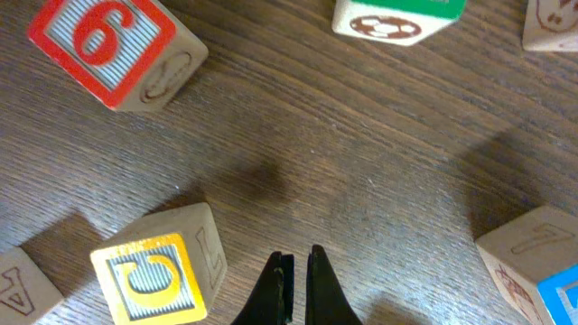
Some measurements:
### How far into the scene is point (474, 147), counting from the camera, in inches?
~4.4 inches

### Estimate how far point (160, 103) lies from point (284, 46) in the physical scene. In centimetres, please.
~4.9 centimetres

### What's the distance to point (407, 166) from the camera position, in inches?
~4.4 inches

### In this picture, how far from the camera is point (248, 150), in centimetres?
~11.3 centimetres

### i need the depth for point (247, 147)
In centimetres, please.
~11.3 centimetres

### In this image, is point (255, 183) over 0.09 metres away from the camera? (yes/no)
yes

